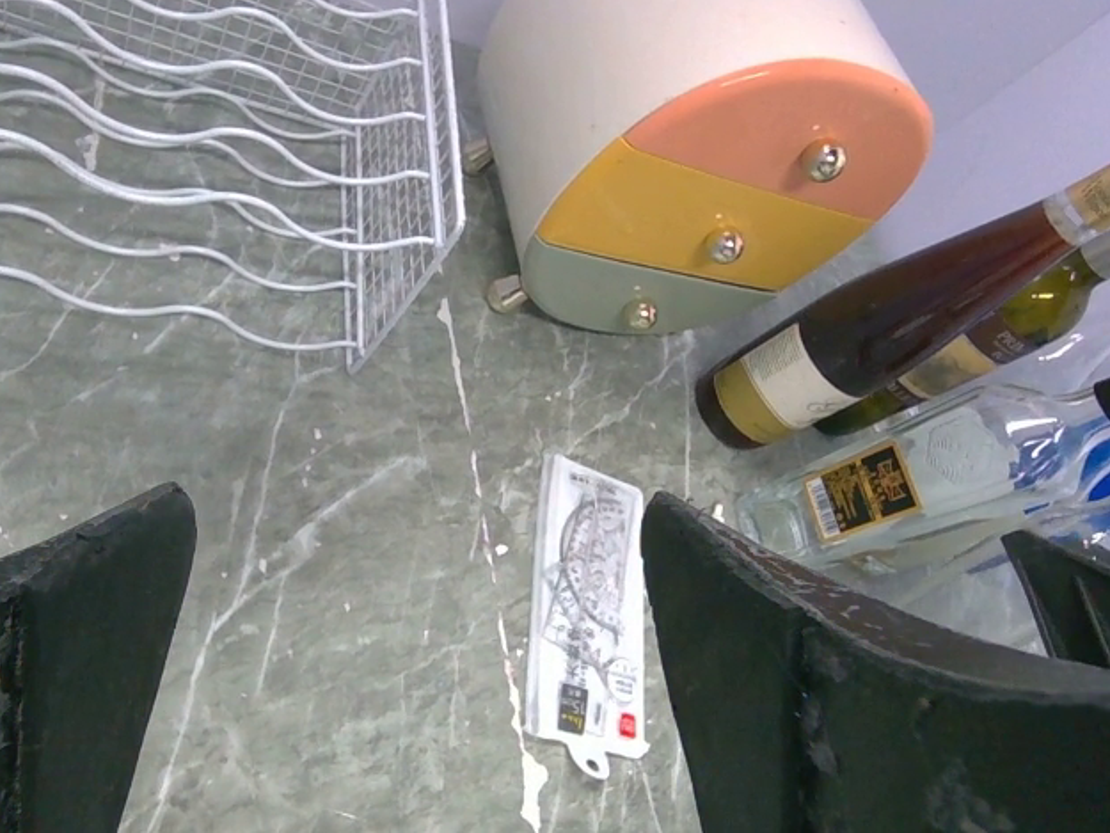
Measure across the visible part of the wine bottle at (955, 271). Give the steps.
True size: about 5.2 cm
Endpoints: (939, 243), (981, 317)
Size in pixels = sqrt((981 - 939)^2 + (317 - 243)^2) = 85 px
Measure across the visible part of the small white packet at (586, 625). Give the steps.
True size: about 18.5 cm
Endpoints: (586, 468), (586, 771)
Size in pixels = 771 - 468 = 303 px
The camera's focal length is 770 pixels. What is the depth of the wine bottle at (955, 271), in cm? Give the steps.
Depth = focal length * true size / size in pixels = 770 * 5.2 / 85 = 47.1 cm
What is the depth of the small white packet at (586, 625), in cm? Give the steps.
Depth = focal length * true size / size in pixels = 770 * 18.5 / 303 = 47.0 cm
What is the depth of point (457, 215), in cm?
35.4
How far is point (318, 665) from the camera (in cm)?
38.0
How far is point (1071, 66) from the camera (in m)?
0.77
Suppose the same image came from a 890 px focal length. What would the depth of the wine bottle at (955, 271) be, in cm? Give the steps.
Depth = focal length * true size / size in pixels = 890 * 5.2 / 85 = 54.4 cm
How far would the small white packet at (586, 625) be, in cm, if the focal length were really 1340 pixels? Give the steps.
Depth = focal length * true size / size in pixels = 1340 * 18.5 / 303 = 81.8 cm
